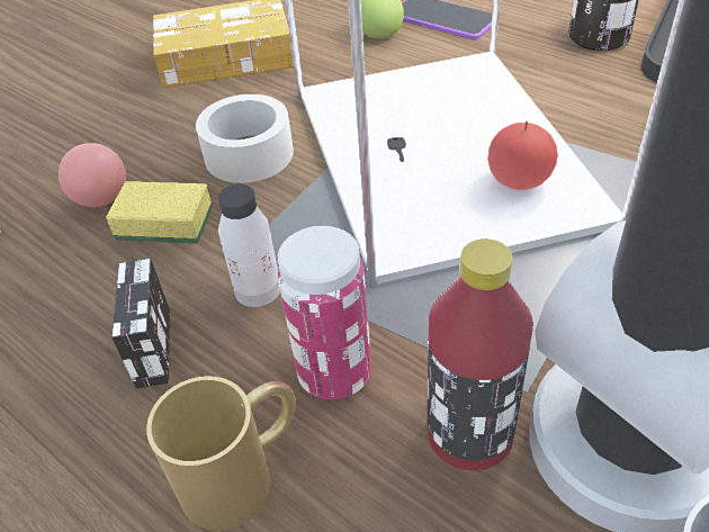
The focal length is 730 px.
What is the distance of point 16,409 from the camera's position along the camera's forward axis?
0.601m

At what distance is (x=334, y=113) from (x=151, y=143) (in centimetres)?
21.9

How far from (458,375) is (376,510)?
13.2 centimetres

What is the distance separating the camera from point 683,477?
1.594ft

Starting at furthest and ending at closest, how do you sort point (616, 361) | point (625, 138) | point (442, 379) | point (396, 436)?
point (625, 138) > point (396, 436) > point (442, 379) > point (616, 361)

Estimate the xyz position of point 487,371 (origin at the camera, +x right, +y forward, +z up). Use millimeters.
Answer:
(82, 450, -65)

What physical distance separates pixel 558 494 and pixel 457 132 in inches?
17.15

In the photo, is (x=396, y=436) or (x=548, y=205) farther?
(x=548, y=205)

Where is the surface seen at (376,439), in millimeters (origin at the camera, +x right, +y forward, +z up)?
(17, 561, -133)

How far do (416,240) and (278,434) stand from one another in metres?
0.246

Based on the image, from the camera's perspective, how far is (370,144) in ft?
2.656

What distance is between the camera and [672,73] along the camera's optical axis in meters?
0.324

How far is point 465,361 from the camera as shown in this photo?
447 millimetres

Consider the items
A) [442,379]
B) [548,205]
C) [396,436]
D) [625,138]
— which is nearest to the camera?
[442,379]

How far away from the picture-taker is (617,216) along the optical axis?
2.305 ft

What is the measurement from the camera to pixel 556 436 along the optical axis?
51.3cm

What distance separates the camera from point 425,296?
25.98 inches

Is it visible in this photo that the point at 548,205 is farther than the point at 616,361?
Yes

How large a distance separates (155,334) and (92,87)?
19.71 inches

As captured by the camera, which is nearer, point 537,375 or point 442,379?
point 442,379

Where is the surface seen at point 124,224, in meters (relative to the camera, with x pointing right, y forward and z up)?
(-0.228, 0.721, 0.041)

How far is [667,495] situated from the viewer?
0.478m

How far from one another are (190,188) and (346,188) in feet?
0.521
